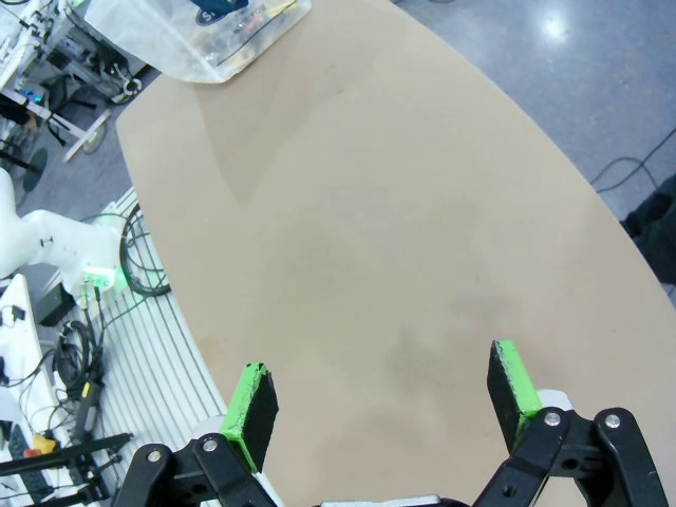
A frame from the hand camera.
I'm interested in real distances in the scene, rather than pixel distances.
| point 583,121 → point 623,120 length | 13.3 cm. |
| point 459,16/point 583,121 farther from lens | Point 459,16. |
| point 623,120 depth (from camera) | 78.7 cm. |
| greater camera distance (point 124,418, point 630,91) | Point 630,91. |
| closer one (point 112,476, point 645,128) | Point 112,476. |
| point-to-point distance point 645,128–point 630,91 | 12.6 cm. |
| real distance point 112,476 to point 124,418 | 13.4 cm. |
